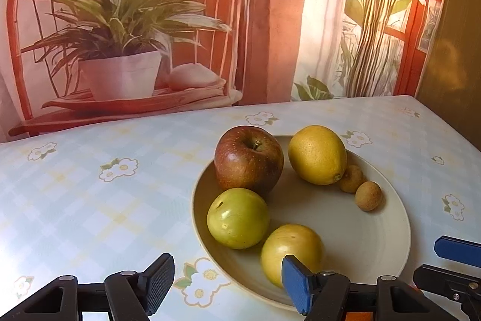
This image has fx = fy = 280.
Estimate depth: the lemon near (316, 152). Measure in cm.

The camera is separated from the lemon near (316, 152) by 24.5cm.

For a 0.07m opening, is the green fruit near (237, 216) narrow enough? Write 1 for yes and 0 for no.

1

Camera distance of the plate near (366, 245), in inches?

The z-distance from the camera to the plate near (366, 245) is 8.8in.

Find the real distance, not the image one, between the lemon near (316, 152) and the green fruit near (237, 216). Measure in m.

The distance of the lemon near (316, 152) from the green fruit near (237, 216) is about 0.105m.

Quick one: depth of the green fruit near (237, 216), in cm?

From where the picture was taken, the green fruit near (237, 216) is about 19.2cm away.

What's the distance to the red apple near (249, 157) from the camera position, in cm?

From the lens, the red apple near (249, 157) is about 22.2cm away.

